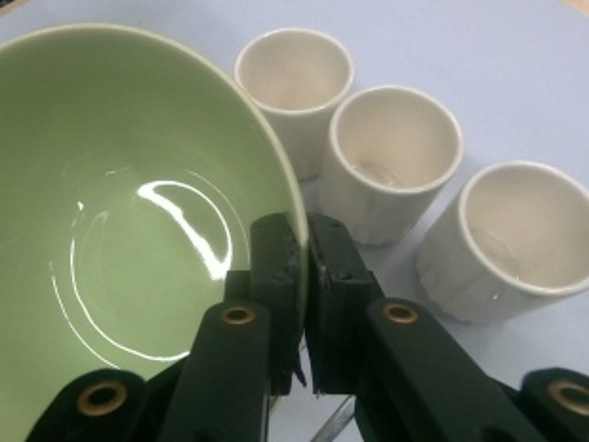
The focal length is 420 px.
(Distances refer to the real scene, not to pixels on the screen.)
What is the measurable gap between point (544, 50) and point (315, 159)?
0.21m

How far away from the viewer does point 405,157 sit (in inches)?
9.55

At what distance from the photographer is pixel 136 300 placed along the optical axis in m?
0.16

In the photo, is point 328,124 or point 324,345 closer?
point 324,345

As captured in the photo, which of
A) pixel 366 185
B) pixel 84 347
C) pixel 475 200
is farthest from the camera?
pixel 475 200

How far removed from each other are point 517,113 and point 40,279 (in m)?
0.30

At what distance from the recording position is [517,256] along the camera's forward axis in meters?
0.24

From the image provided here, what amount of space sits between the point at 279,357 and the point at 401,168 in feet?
0.64

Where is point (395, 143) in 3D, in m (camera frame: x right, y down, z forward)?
(0.056, -0.043, 0.239)

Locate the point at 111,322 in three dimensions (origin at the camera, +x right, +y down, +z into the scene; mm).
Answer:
(-74, 41, 161)

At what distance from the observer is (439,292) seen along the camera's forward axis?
22.3 cm

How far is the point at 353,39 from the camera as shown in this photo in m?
0.32

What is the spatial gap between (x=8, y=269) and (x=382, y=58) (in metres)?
0.28

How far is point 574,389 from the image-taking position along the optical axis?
5.8cm

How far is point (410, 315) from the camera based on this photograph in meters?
0.07

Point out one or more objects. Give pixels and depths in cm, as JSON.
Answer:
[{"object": "pale green bowl", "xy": [73, 227], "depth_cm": 16.0}]

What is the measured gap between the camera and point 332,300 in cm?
7.7
